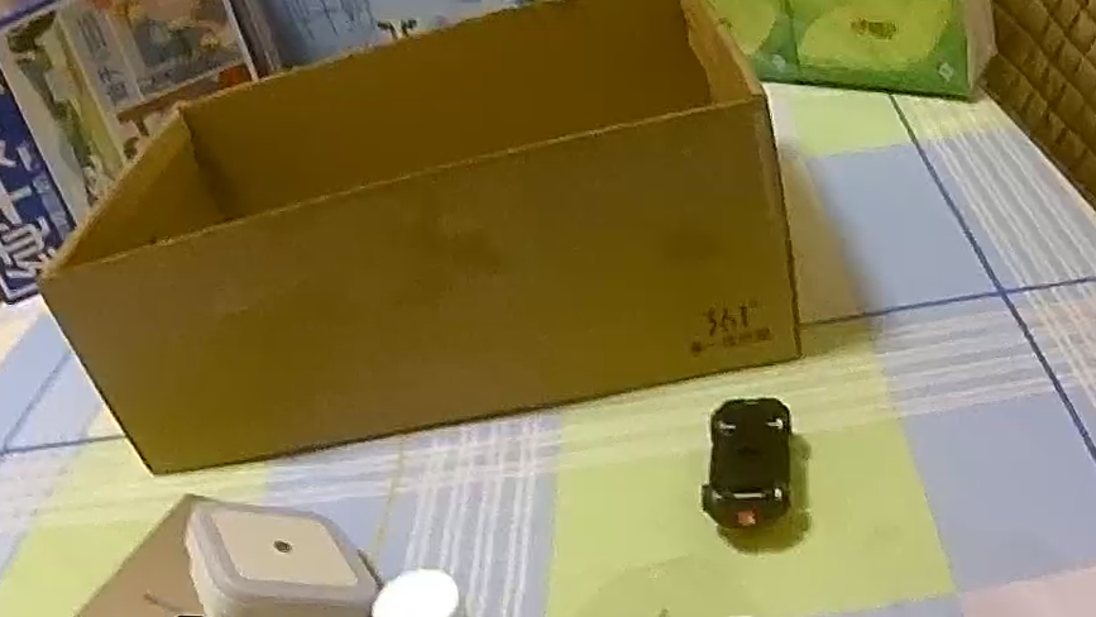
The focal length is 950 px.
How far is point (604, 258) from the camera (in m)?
0.38
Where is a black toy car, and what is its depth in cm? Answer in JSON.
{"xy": [751, 430], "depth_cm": 35.7}
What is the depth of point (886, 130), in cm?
55.4
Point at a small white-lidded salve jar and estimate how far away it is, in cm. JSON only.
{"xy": [420, 613], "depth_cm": 31.6}
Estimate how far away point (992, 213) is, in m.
0.45
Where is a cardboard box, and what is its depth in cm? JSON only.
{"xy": [518, 207], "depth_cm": 37.1}
